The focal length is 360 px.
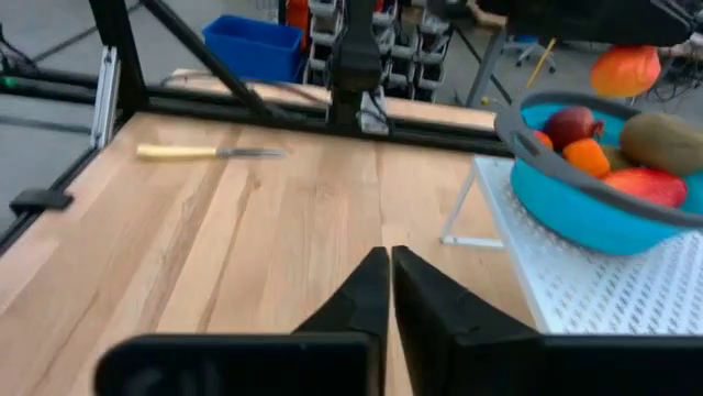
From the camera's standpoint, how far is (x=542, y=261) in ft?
0.962

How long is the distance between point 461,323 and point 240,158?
21.06 inches

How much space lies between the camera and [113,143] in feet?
1.742

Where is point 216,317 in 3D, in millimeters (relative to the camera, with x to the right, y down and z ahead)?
(-138, 119, 358)

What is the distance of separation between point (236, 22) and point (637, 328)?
2484 millimetres

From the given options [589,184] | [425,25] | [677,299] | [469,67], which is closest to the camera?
[589,184]

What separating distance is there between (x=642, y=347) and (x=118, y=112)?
0.705 metres

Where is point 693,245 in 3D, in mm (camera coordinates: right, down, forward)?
(330, 45, 340)

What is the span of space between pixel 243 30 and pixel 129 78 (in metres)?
1.918

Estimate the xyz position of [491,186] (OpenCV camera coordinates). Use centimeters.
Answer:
(14.2, -1.3, 36.1)

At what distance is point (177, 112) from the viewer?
0.604 metres

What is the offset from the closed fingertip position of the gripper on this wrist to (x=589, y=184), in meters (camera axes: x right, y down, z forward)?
(0.154, -0.029, 0.135)

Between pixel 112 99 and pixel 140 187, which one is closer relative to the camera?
pixel 140 187

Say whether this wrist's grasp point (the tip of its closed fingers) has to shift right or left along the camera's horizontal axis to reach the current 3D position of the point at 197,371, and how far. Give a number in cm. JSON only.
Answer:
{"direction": "left", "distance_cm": 2.6}

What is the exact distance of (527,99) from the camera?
344mm

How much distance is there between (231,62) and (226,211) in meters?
1.938

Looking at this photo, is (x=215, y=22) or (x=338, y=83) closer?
(x=338, y=83)

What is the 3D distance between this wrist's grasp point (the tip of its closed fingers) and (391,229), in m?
0.382

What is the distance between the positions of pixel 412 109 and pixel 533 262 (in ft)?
1.678

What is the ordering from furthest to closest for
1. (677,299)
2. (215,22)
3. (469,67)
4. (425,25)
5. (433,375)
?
(469,67), (215,22), (425,25), (677,299), (433,375)

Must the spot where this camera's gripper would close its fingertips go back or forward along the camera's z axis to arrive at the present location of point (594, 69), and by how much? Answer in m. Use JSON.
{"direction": "forward", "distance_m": 0.094}

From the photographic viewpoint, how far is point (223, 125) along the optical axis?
2.001 feet

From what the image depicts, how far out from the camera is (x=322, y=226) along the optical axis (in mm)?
474

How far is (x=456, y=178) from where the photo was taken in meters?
0.599

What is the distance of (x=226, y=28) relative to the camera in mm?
2218

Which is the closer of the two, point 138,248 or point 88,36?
point 138,248

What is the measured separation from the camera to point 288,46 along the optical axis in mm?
2328
